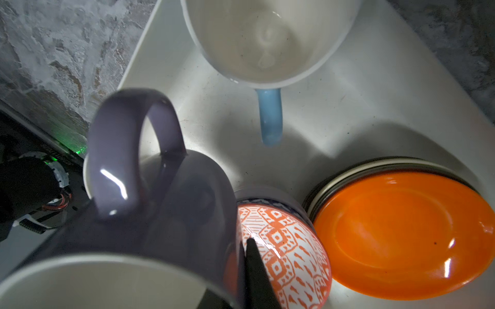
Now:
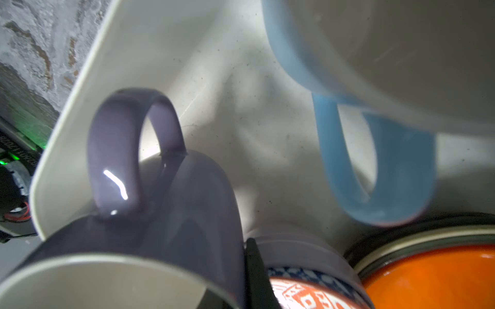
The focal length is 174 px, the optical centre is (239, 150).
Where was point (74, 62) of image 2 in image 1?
[98, 84]
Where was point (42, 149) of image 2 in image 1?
[73, 151]
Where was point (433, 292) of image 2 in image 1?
[362, 219]
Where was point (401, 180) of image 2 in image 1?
[268, 114]
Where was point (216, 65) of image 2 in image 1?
[196, 76]
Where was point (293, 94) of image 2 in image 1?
[250, 91]
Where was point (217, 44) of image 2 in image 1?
[196, 62]
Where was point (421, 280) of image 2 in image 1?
[351, 210]
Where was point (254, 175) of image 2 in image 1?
[232, 152]
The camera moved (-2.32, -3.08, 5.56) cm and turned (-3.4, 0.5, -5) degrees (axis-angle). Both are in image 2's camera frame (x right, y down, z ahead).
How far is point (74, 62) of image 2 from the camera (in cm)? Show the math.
Match in image 1: (98, 84)
Lens distortion: small, but non-square pixels can throw off triangulation
Estimated depth ≈ 14.7 cm
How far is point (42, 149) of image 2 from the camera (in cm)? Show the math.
Match in image 1: (73, 151)
Lens distortion: small
Corrected for the turn = (73, 151) rotated by (3.4, -0.5, 5) degrees = (70, 126)
Parallax in x = 70 − 42 = 28 px
Pixels from centre = 70 − 239 = -169 px
Depth = (focal length × move right − pixels from centre × move ahead) ÷ parallax = (174 × (-2.32) − (-169) × 5.56) ÷ 28 = (-403.68 − (-939.64)) ÷ 28 = 535.96 ÷ 28 = 19.1 cm
